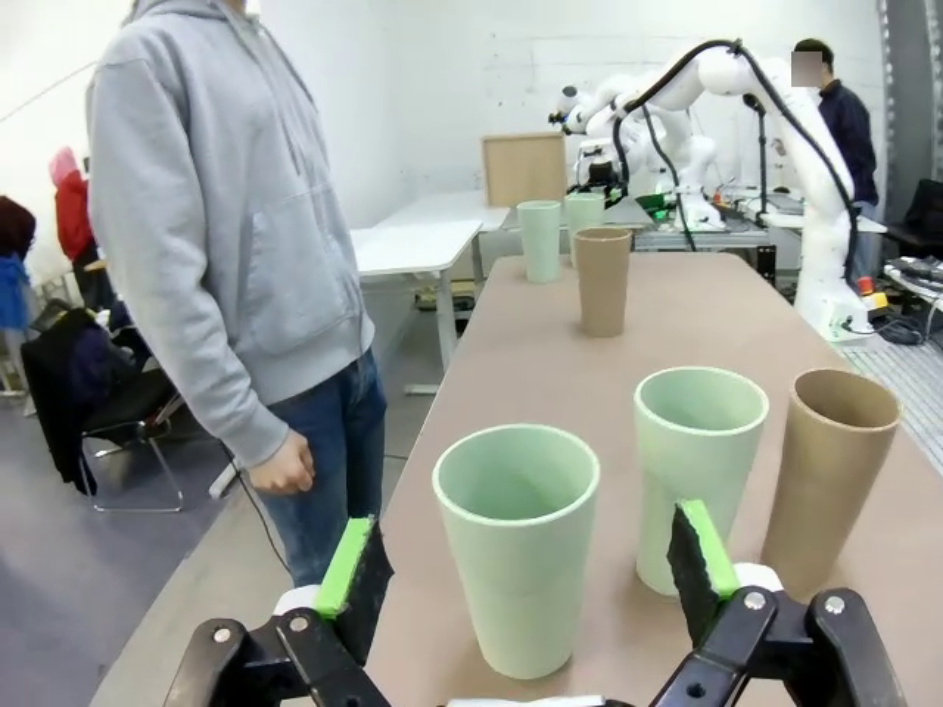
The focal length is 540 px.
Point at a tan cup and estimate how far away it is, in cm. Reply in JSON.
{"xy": [604, 249], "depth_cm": 74.3}
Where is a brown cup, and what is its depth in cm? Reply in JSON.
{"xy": [846, 455], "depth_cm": 26.8}
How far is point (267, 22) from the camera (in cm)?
173.9
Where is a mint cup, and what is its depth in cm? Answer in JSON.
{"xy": [516, 486], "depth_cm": 32.2}
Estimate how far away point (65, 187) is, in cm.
291.1
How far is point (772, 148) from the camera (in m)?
3.032
